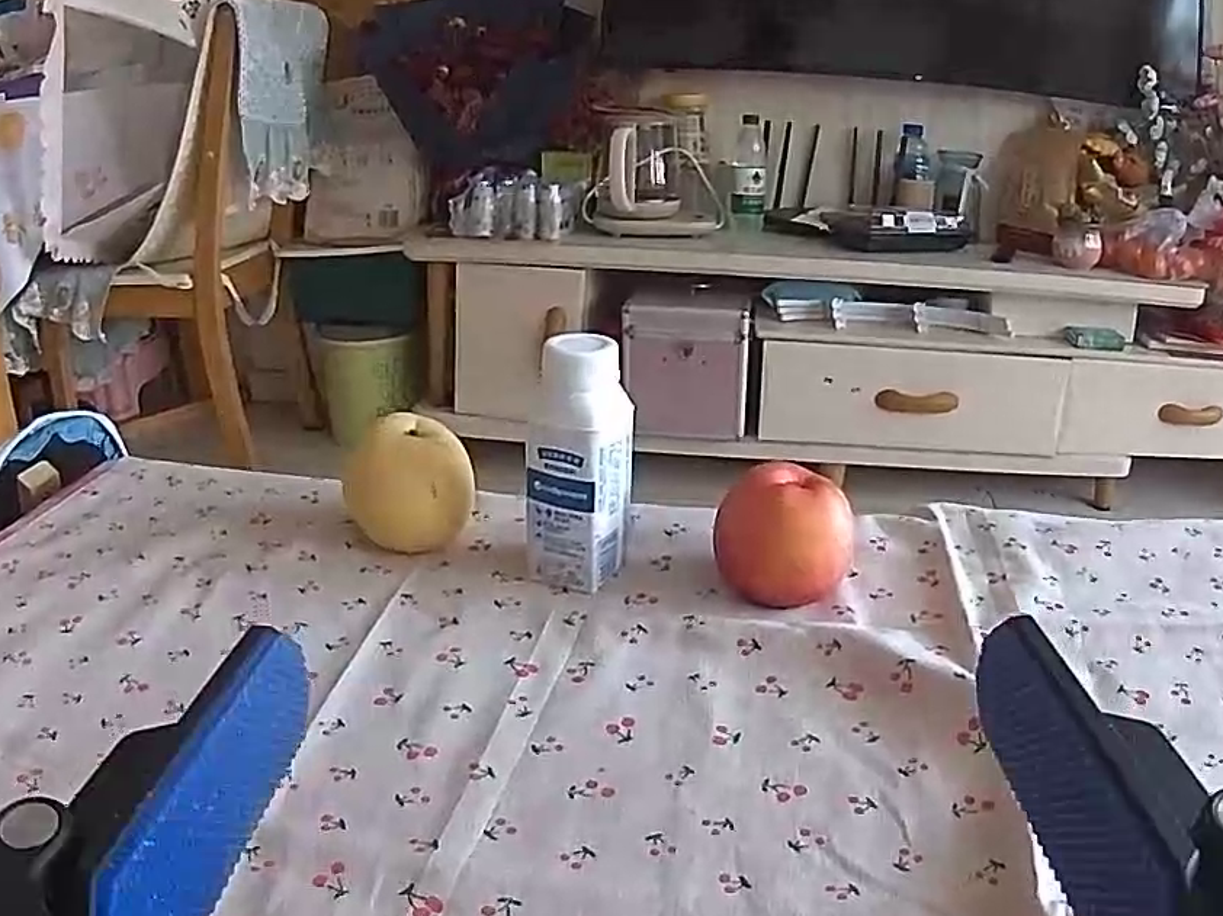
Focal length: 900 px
The yellow pear near (408, 484) would end up on which side, left or right, if the picture were turned through 180°? Answer: right
When shrinking the frame from the right edge only, which survives the crop longest, the yellow pear near (408, 484) or the red apple near (783, 534)? Answer: the yellow pear
If the red apple near (783, 534) is dragged toward the white bottle near (583, 465), which side of the red apple near (783, 534) leads, left or right? Answer: left
